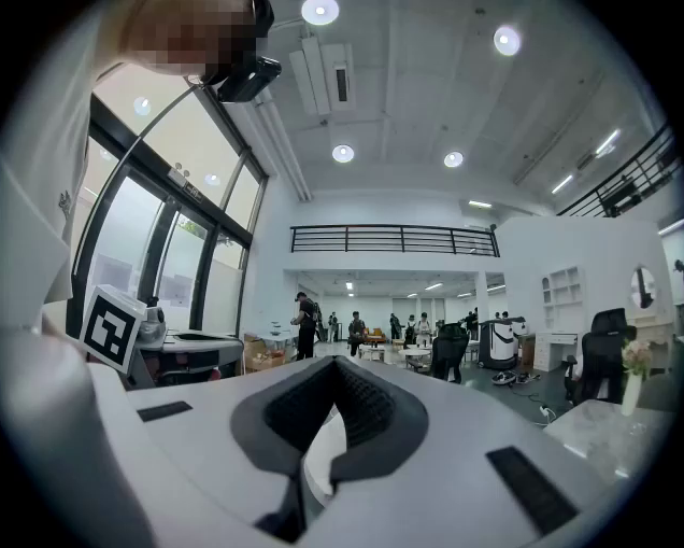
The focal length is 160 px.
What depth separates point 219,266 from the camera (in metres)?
2.32

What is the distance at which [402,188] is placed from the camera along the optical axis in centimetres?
433.4

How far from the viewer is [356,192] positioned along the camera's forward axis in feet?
14.80

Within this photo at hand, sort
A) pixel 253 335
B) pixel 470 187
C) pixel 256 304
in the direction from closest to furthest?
1. pixel 253 335
2. pixel 256 304
3. pixel 470 187

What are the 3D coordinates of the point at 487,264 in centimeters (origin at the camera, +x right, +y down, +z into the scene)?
(399.8, -28.5, 359.5)

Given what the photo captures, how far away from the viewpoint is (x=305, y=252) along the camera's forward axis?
160.25 inches

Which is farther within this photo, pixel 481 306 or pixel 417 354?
pixel 481 306

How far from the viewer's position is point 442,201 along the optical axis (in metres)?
4.41

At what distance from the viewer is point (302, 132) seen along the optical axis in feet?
11.67

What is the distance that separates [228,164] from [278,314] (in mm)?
3382

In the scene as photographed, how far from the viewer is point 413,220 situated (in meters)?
4.27

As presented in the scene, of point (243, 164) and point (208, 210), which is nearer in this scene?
point (208, 210)

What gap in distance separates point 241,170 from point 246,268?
1.92 m

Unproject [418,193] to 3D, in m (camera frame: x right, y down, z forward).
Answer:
(2.320, -2.443, 4.374)

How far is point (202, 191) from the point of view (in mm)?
1869

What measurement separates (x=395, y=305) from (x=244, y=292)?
6557 millimetres

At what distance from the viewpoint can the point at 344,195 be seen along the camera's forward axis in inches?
182.43

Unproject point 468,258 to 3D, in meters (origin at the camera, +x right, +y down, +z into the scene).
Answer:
(3.349, -0.413, 3.685)

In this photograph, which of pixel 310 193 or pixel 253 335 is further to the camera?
pixel 310 193

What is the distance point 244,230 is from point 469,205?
25.806 ft

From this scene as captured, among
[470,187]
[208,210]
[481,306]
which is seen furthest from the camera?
[470,187]

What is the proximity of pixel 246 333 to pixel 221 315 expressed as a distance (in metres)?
0.53

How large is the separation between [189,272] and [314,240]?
3.01 m
